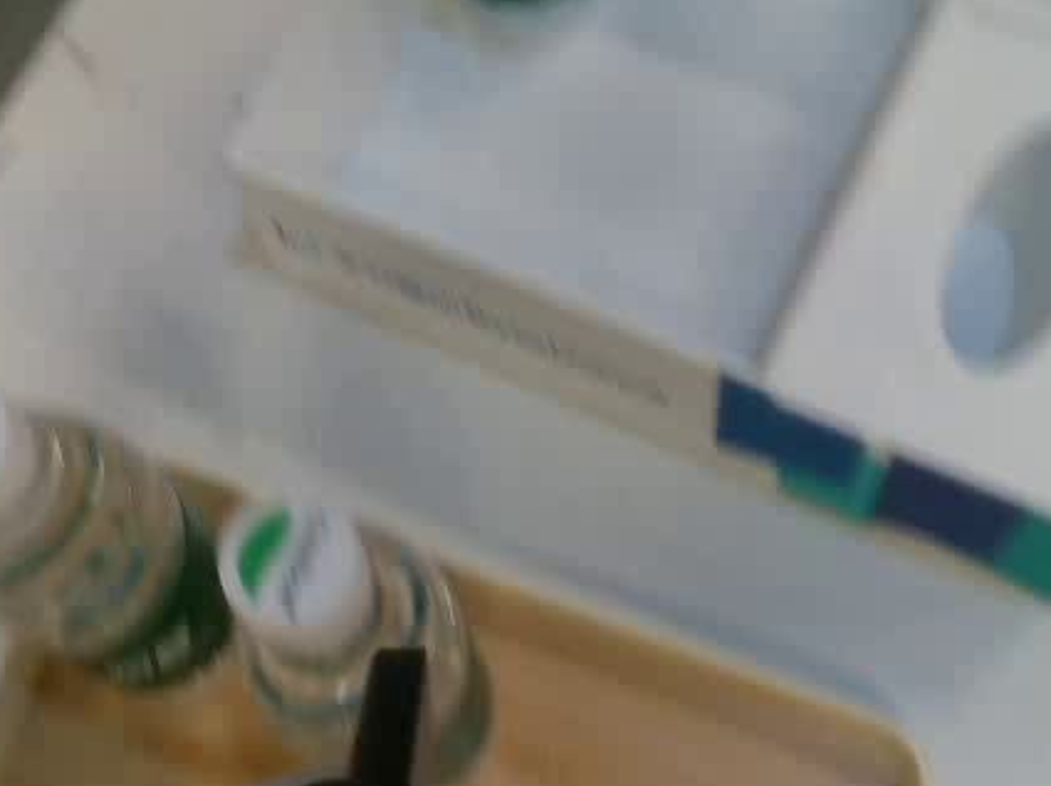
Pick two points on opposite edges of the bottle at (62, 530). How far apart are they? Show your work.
Real size: about 5.6 cm
Opposite edges: (12, 625), (112, 438)
Size in pixels = sqrt((112 - 12)^2 + (625 - 438)^2) = 212 px
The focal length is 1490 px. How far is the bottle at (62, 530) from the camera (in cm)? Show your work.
Distance from the camera = focal length * real size / size in pixels = 1490 * 5.6 / 212 = 39.4 cm
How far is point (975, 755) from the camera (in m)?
0.474
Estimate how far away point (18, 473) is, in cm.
35.1
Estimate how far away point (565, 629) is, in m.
0.500
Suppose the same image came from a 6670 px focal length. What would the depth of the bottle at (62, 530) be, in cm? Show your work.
Distance from the camera = focal length * real size / size in pixels = 6670 * 5.6 / 212 = 176.2 cm
